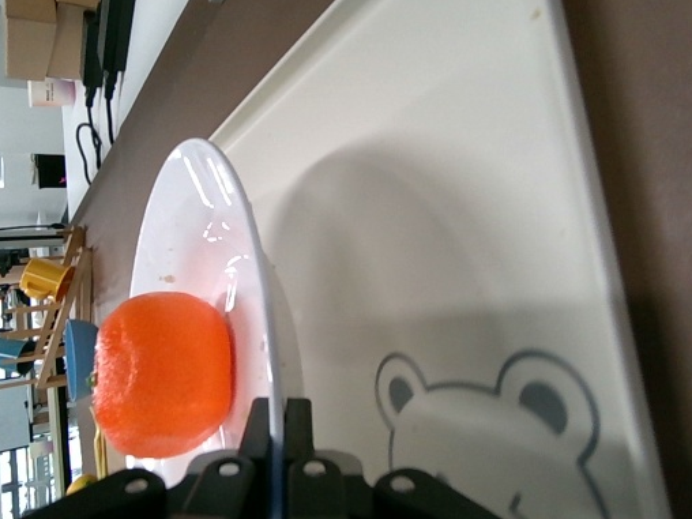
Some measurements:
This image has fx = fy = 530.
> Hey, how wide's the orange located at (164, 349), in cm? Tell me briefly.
That'd be about 5.5 centimetres.
